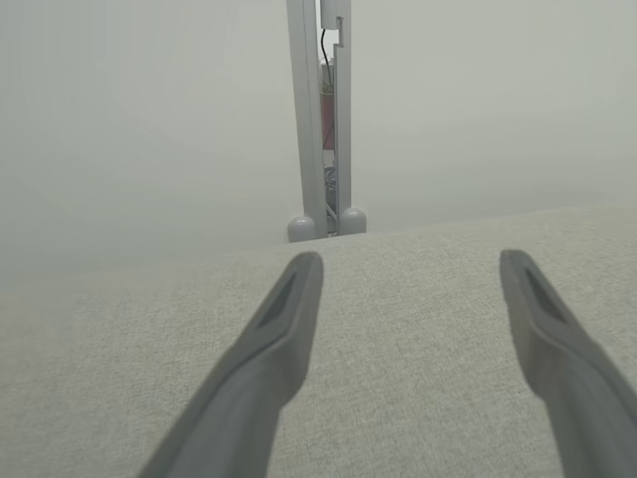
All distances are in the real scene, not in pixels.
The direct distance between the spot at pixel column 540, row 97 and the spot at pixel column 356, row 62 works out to 27.9 centimetres.
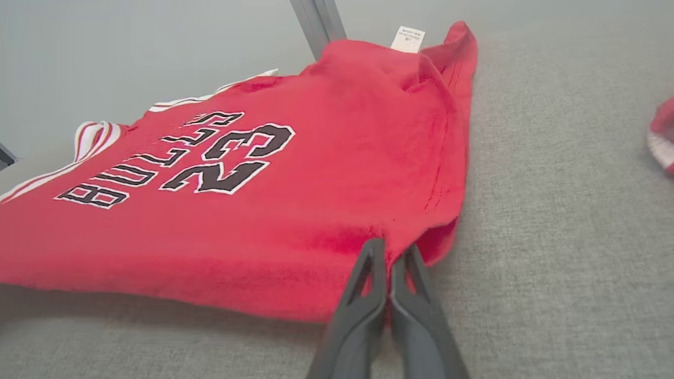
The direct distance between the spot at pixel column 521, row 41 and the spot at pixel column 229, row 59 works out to 59.5 centimetres.
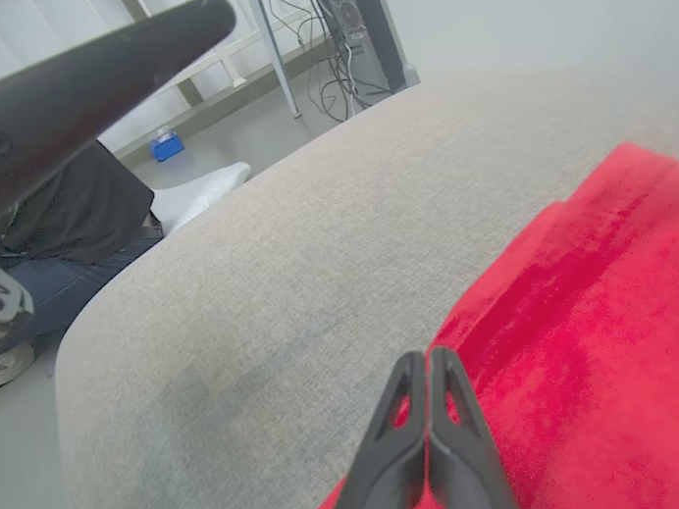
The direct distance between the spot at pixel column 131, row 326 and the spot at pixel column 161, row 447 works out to 14.5 centimetres.
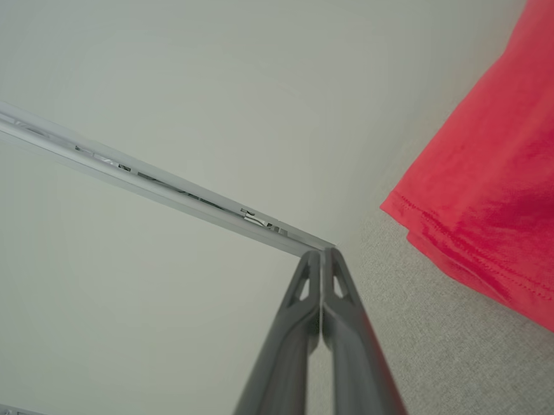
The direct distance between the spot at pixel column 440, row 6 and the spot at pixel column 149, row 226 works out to 76.5 centimetres.
